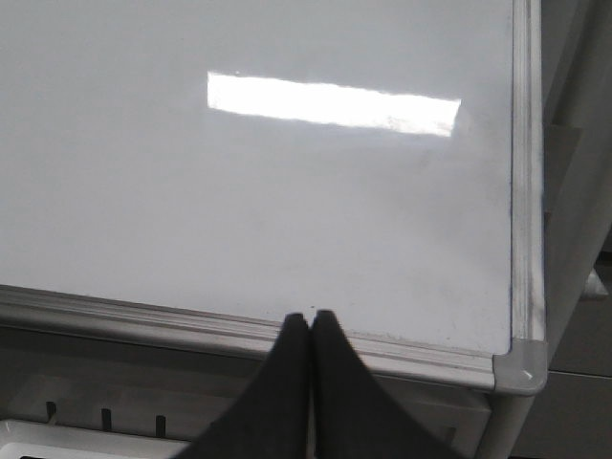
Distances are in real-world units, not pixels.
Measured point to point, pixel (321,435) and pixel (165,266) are 8.6 inches apart.
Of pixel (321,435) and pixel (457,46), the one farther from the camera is pixel (457,46).
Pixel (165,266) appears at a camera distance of 10.7 inches.
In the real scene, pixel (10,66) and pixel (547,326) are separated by 14.4 inches, point to point.
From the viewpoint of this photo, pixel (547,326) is 10.9 inches away.
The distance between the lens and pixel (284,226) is 11.1 inches.
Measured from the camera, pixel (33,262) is 10.5 inches away.
